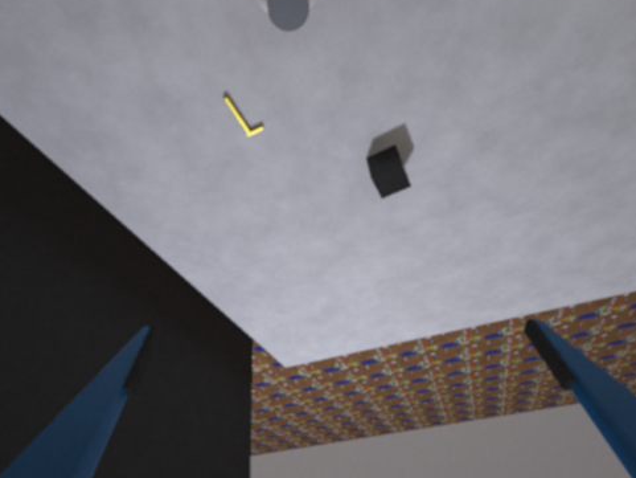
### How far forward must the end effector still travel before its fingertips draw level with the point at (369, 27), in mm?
Roughly 427mm

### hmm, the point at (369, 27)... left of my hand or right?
Right

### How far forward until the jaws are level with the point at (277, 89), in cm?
Roughly 44.3cm

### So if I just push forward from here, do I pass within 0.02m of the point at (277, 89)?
No

